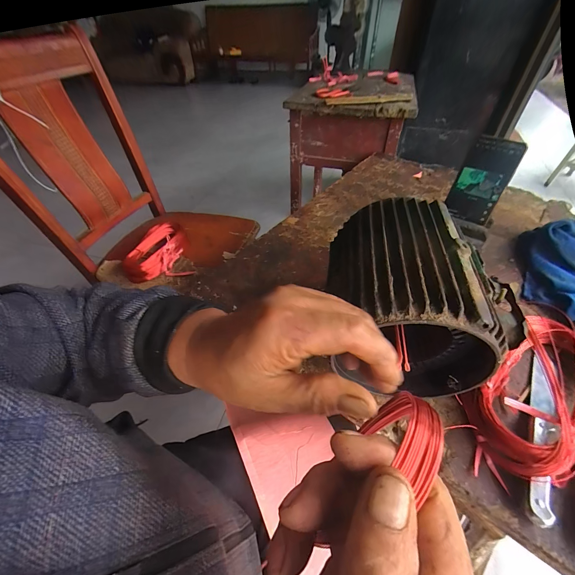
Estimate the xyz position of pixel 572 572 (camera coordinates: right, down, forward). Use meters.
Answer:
(0.263, 0.264, 0.256)

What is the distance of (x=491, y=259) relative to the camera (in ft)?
1.780

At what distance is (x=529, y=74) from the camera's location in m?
0.881

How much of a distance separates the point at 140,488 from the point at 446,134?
4.645ft

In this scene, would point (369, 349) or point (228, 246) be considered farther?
point (228, 246)

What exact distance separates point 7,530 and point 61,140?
3.020ft

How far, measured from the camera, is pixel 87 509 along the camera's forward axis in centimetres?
17.2

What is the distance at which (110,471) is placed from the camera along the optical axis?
0.185m

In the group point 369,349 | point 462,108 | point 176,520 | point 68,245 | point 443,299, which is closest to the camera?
point 369,349

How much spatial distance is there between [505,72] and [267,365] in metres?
1.399

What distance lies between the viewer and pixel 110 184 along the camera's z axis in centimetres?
86.4

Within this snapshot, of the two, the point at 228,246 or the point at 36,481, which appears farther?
the point at 228,246

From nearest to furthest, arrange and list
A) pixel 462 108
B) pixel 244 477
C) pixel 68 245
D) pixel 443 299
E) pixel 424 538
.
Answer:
1. pixel 424 538
2. pixel 443 299
3. pixel 244 477
4. pixel 68 245
5. pixel 462 108

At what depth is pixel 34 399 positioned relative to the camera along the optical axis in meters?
0.169

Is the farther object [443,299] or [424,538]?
[443,299]

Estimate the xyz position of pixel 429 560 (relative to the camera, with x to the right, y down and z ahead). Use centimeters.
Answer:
(5.5, 10.5, 10.7)

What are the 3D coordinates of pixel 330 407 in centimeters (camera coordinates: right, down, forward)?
(2.5, 6.9, 16.0)

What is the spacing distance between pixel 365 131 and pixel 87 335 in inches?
35.67

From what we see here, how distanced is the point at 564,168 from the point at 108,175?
110.09 inches

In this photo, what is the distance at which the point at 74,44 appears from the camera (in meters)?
0.741

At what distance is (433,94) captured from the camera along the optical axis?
3.490 feet

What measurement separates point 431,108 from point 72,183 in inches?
50.77

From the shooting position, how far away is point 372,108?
76.5 cm
